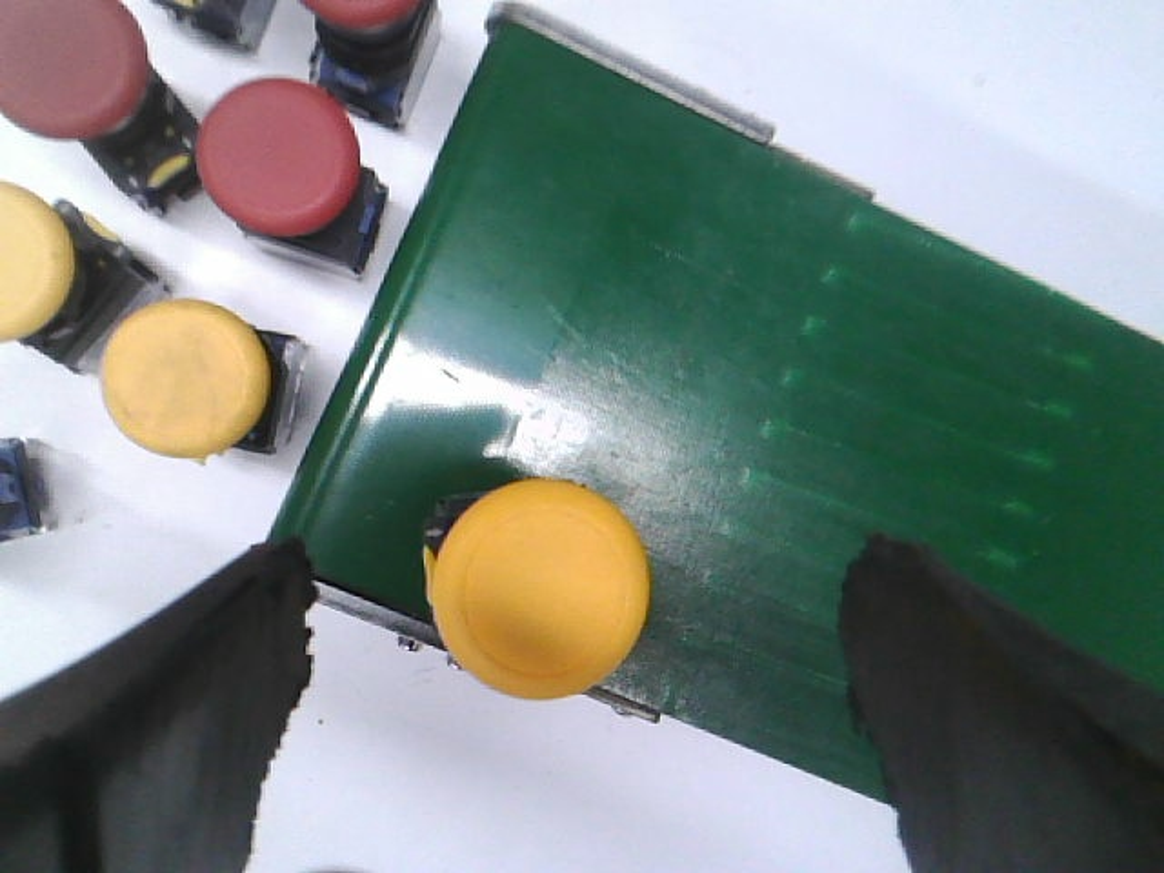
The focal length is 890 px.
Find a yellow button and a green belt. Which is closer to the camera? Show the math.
Yellow button: pixel (537, 586), depth ≈ 17.2 cm
Green belt: pixel (762, 457), depth ≈ 23.9 cm
Comparison: 17.2 < 23.9
Answer: yellow button
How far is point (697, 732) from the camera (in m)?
0.304
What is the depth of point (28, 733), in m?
0.065
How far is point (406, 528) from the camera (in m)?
0.224
